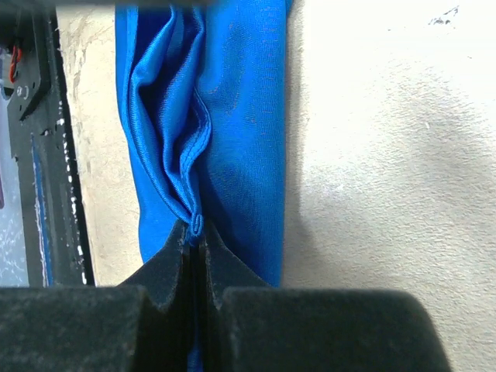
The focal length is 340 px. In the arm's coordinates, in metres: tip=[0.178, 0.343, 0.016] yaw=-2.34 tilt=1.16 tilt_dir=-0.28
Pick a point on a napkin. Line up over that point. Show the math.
Napkin: pixel (236, 116)
Going straight down, the gripper lands at: (208, 225)
Gap right in the picture ≈ 0.025 m
Gap up in the picture ≈ 0.045 m
Picture right, in the arm's axes = (cos(yaw), sin(yaw)) = (cos(-2.34), sin(-2.34)) = (-0.696, -0.718)
Picture up, in the arm's axes = (-sin(yaw), cos(yaw)) = (0.718, -0.696)
Move = gap right * picture right + gap up * picture up = 0.025 * (-0.696, -0.718) + 0.045 * (0.718, -0.696) = (0.015, -0.049) m
Goal = tip + move = (0.178, 0.343) + (0.015, -0.049) = (0.193, 0.294) m
Length of the move = sqrt(0.015^2 + (-0.049)^2) = 0.051 m
Lined up to begin with (within 0.02 m)? 0.051 >= 0.02, so no
